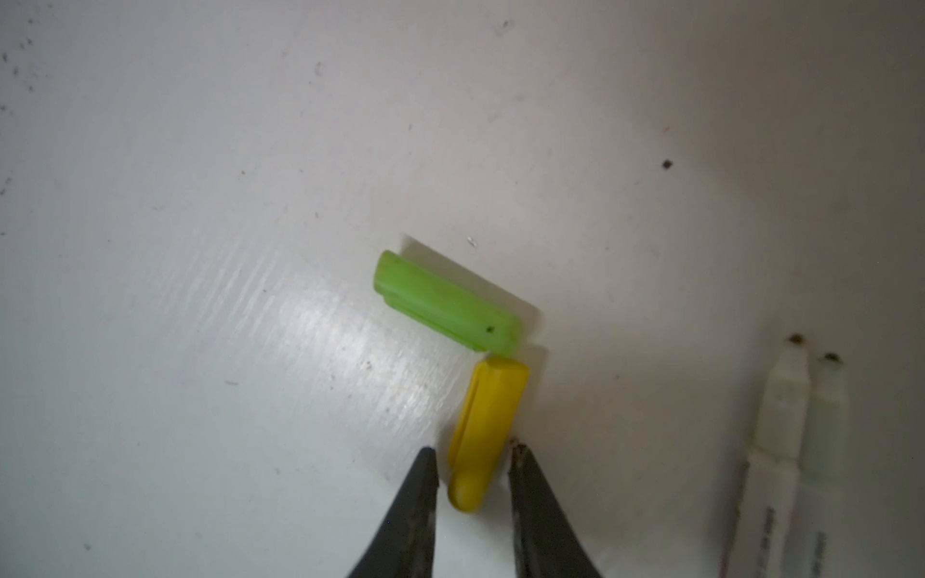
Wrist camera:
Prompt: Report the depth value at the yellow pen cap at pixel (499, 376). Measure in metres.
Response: 0.086 m

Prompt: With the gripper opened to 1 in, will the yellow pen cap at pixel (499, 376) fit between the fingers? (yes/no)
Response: Yes

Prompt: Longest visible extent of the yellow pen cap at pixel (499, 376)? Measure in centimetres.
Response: 4.3 cm

